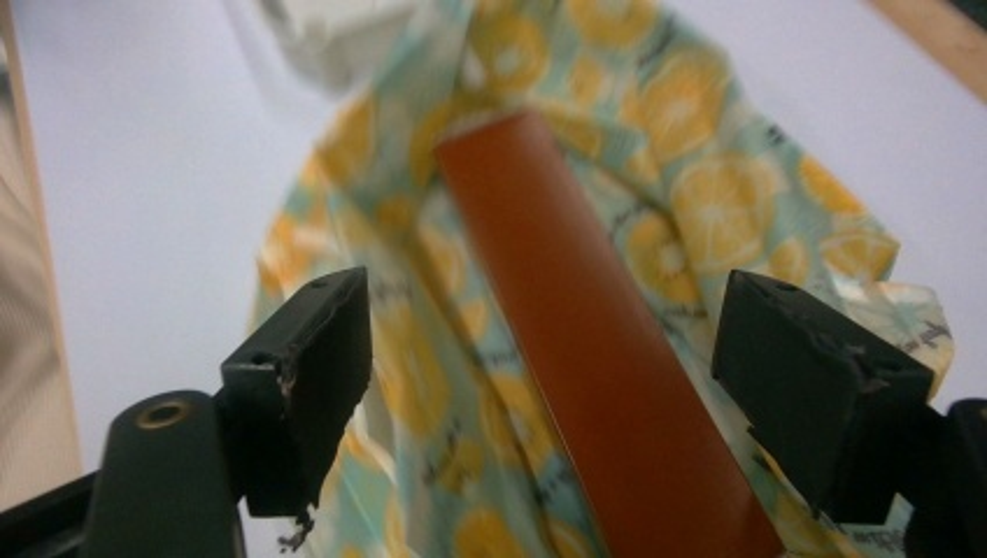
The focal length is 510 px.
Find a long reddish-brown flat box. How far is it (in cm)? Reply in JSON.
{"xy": [594, 349], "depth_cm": 17.6}
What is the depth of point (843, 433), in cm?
6.8
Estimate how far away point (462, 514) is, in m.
0.17
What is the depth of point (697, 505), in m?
0.15
